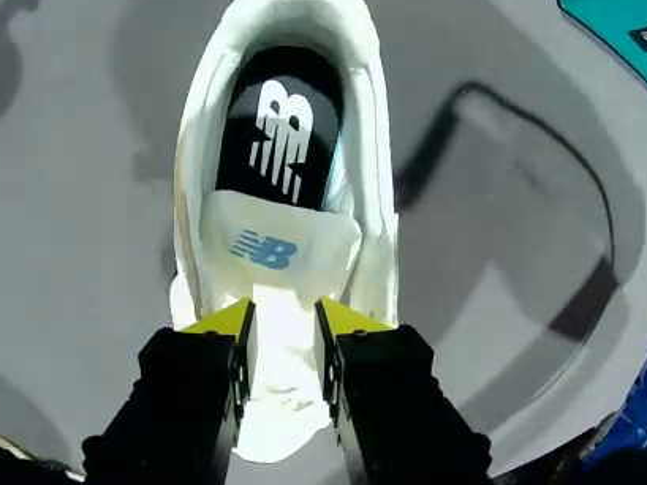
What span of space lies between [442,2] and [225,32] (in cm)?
18.6

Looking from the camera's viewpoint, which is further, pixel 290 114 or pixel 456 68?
pixel 456 68

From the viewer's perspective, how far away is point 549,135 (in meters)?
0.235

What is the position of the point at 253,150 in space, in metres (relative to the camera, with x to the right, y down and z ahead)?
(-0.034, -0.045, 0.158)

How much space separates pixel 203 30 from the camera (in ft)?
0.551

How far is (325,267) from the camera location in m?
0.124

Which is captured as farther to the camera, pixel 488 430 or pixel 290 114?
pixel 488 430

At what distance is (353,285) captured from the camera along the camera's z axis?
0.127 meters

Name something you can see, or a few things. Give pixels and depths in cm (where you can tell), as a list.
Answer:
- black insole (282, 131): 15.7 cm
- shoe tongue (282, 360): 13.3 cm
- dark cable (546, 131)

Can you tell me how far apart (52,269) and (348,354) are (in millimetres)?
231

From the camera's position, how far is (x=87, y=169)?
0.584 ft

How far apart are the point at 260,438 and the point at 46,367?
0.209 m

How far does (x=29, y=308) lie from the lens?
195 millimetres

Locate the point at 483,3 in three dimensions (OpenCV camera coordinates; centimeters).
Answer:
(13.5, -17.7, 19.3)

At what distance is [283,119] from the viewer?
0.509ft

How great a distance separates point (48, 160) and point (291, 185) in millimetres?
174

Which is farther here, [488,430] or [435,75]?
[488,430]

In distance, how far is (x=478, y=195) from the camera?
0.768 ft
